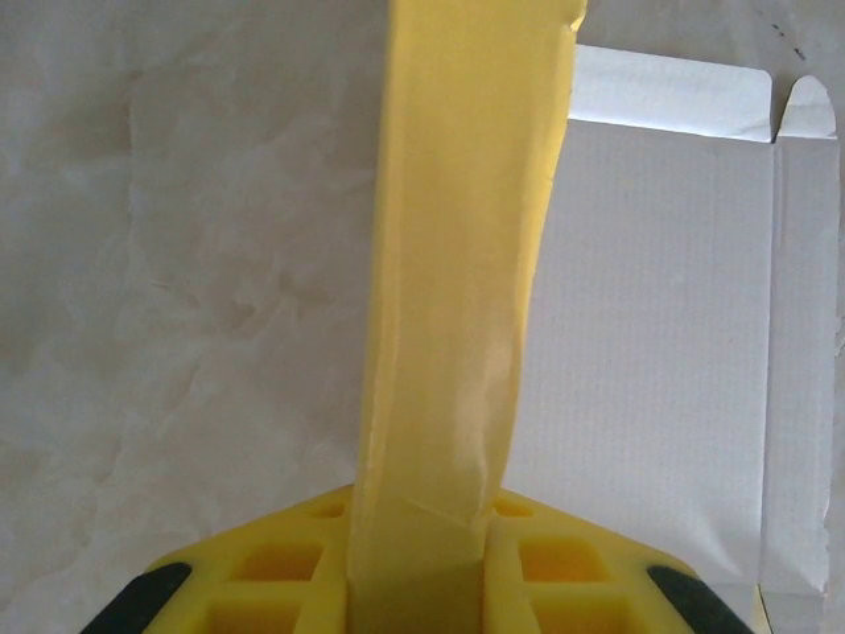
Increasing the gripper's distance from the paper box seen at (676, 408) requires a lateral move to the left.
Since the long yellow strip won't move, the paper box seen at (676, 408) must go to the left in the image to meet it.
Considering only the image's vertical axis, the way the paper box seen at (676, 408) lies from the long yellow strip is down.
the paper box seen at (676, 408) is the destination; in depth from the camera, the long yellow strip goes farther
